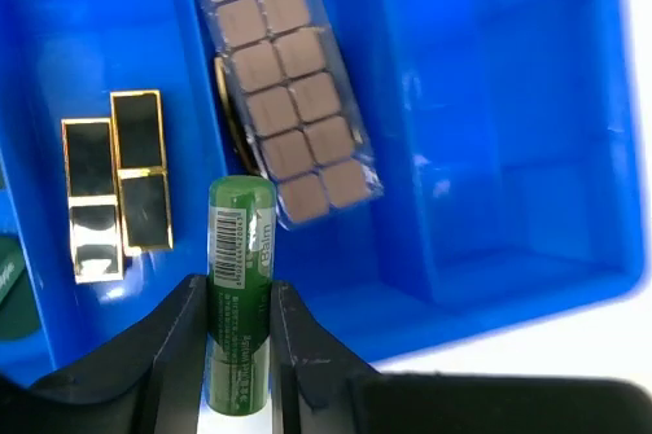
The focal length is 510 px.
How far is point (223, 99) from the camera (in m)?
0.24
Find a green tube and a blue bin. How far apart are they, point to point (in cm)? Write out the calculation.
Green tube: pixel (244, 201), depth ≈ 13.1 cm
Blue bin: pixel (477, 23), depth ≈ 27.9 cm
Difference across the image ≈ 16.5 cm
Depth difference = 27.9 − 13.1 = 14.8 cm
Straight-line distance = √(difference across the image² + depth difference²) = √(16.5² + 14.8²) = 22.2 cm
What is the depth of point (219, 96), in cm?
23.8
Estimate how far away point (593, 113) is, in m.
0.22
